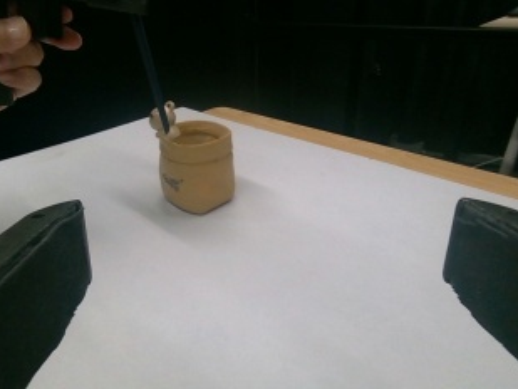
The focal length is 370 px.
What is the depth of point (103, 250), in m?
0.331
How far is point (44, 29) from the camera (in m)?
0.264
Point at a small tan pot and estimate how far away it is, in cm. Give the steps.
Location: (196, 166)
Opposite edges: (159, 166), (231, 161)
Span in the image = √((231 − 159)² + (166 − 161)²) = 72 px
Physical span ≈ 7.4 cm
Distance = focal length × physical span ÷ span in the image = 370 × 7.4 ÷ 72 = 38.0 cm
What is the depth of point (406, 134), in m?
2.091
